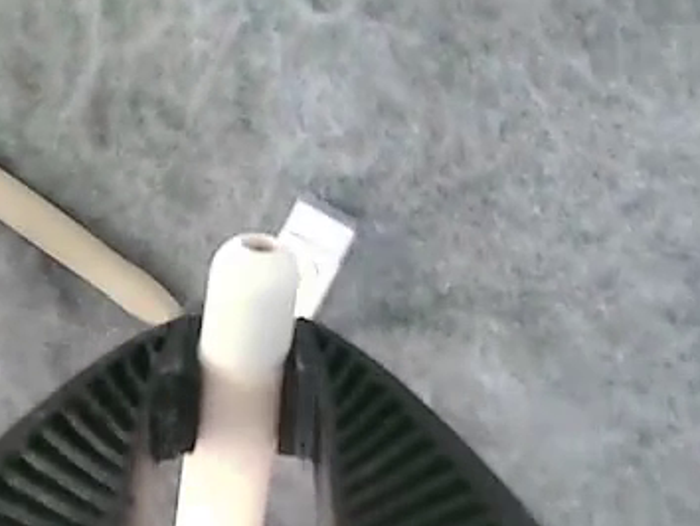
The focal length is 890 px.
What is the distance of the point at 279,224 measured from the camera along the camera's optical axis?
0.825 ft

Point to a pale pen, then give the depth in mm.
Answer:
(242, 289), 125 mm

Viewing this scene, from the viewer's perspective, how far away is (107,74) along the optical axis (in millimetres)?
258

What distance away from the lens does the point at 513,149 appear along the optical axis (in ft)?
0.772

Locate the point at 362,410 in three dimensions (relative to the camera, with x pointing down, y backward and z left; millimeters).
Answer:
(19, -118, -2)

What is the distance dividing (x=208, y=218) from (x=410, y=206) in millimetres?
59

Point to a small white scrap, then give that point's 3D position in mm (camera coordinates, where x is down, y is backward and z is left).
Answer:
(317,244), at (-5, -242, 9)

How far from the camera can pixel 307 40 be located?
9.58 inches

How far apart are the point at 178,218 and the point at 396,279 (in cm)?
6.6

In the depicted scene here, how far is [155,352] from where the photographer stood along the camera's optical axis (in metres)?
0.128

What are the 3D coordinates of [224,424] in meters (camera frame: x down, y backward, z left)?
(0.024, -0.132, 0.018)

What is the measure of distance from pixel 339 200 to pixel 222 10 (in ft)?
0.209

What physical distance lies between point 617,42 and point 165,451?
16.3 cm

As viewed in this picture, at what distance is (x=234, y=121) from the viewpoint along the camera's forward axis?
25.0 cm

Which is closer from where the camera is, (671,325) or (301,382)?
(301,382)

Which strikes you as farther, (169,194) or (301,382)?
(169,194)

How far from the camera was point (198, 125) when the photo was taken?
25.3cm

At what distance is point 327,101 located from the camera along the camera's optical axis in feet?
0.801

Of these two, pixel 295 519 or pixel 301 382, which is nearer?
pixel 301 382
